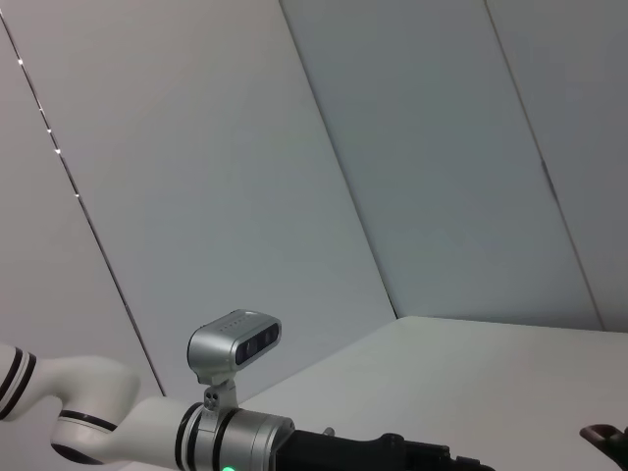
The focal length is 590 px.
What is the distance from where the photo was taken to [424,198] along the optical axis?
0.87m

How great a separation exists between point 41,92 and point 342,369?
22.72 inches

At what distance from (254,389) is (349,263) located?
25.9cm

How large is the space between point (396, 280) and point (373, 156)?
22.0 centimetres

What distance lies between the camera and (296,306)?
3.173 feet

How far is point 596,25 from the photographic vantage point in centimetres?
56.9

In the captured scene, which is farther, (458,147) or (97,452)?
(458,147)

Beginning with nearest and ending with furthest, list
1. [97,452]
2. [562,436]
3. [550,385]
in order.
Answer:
[97,452] < [562,436] < [550,385]

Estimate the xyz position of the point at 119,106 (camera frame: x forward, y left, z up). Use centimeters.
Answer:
(86.2, 29.0, 18.8)

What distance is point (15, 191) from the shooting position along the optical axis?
0.80m

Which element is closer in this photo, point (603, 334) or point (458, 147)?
point (603, 334)

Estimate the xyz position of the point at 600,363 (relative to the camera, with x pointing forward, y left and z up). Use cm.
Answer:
(60.5, -28.2, -12.8)

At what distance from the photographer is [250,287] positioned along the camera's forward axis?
36.84 inches

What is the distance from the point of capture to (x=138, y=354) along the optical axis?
0.86m

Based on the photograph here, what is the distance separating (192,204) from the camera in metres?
0.90

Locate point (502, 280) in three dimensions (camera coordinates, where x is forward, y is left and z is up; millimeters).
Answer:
(809, -247, -59)

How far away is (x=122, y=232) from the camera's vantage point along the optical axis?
0.86m

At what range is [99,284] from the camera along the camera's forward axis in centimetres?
84.2

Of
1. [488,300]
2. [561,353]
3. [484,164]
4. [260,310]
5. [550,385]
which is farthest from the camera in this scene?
[260,310]

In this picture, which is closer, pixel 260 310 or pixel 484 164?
pixel 484 164

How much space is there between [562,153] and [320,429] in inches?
16.47

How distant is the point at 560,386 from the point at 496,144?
29.5 cm

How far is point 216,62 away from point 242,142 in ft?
0.42
